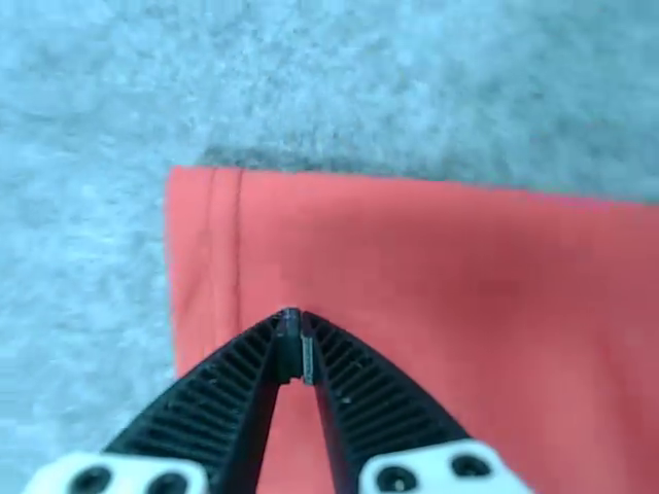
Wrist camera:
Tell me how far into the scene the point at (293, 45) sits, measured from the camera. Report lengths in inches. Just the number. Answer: 4.4
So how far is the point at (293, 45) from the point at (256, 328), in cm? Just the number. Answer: 6.9
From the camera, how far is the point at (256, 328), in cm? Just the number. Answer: 11.6
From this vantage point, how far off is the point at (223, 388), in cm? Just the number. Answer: 9.8
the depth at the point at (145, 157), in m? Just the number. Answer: 0.121
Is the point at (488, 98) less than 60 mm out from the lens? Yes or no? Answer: no
